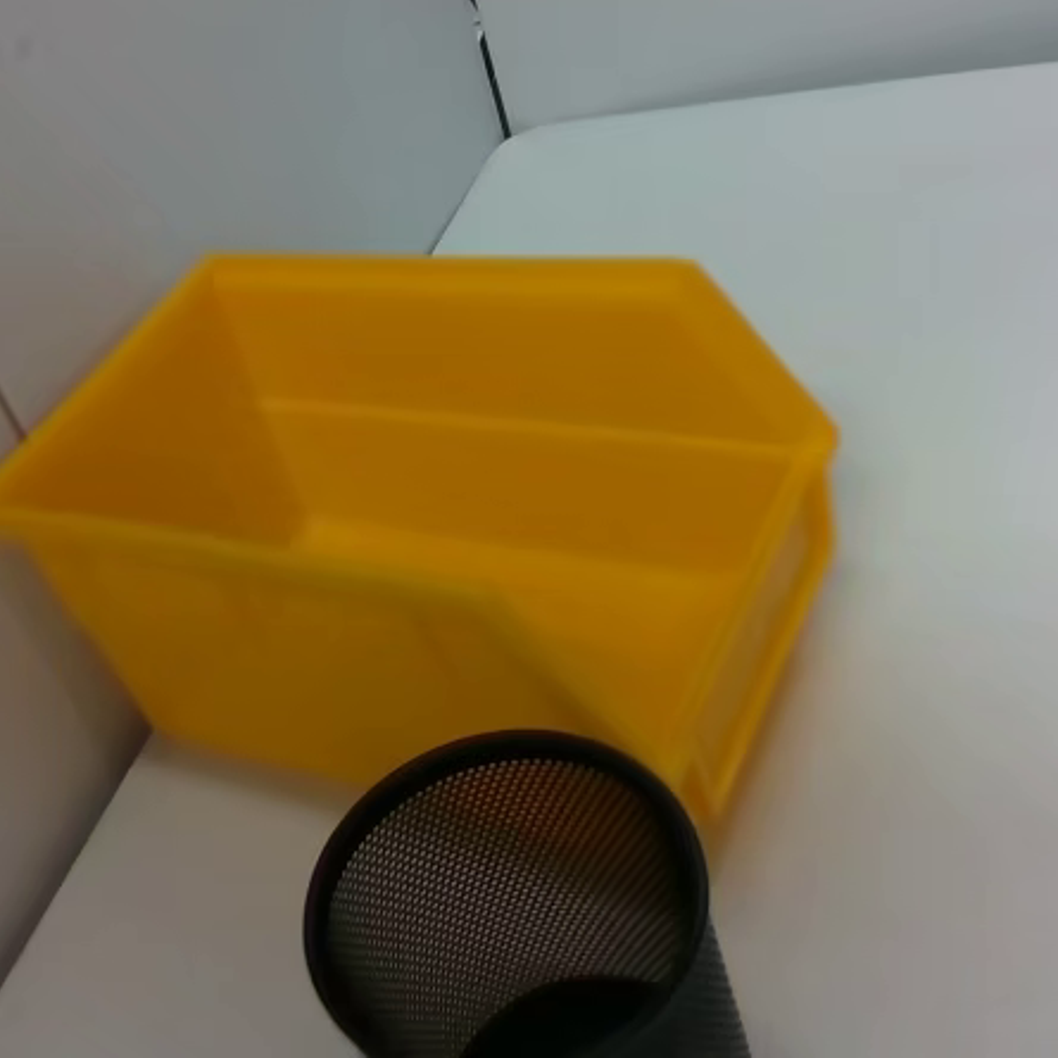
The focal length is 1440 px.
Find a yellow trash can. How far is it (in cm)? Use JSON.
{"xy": [362, 512], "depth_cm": 55.4}
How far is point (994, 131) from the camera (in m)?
0.645
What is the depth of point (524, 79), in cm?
77.8
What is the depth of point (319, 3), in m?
0.623
